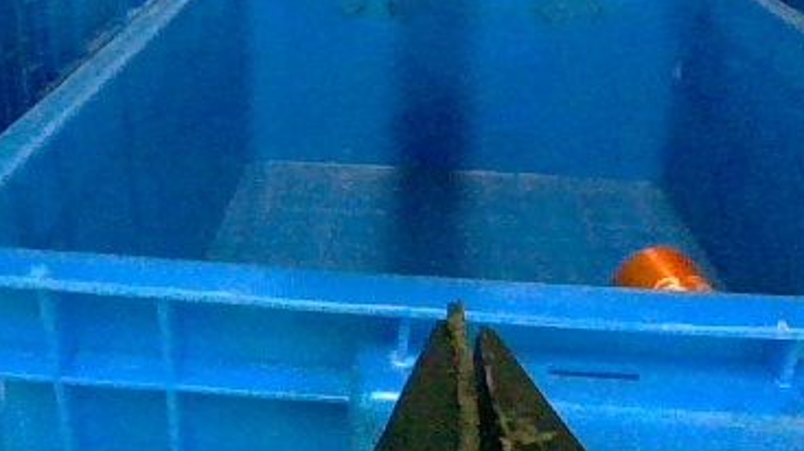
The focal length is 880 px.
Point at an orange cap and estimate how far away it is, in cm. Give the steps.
Pixel: (656, 268)
Endpoints: (618, 268), (697, 268)
Span in the image = 697 - 618 = 79 px
True span: about 3.5 cm
Distance = focal length * true span / span in the image = 880 * 3.5 / 79 = 39.0 cm
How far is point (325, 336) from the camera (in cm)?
19.0
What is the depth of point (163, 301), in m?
0.187
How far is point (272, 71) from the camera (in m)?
0.588
